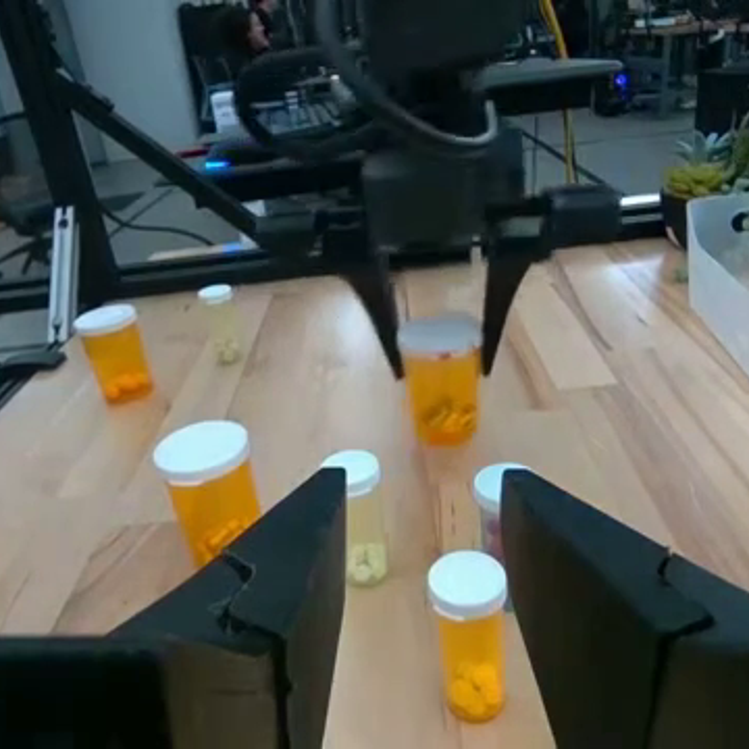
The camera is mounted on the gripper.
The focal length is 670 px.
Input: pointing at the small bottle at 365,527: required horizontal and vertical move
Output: Left by 0.013 meters, then down by 0.114 meters.
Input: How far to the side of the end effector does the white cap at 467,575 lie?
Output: Right by 0.022 meters.
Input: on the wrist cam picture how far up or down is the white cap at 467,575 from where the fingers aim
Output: Down by 0.089 meters.
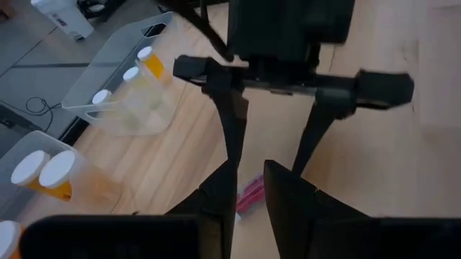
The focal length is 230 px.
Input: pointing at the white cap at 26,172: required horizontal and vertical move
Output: Left by 0.255 meters, then down by 0.084 meters.
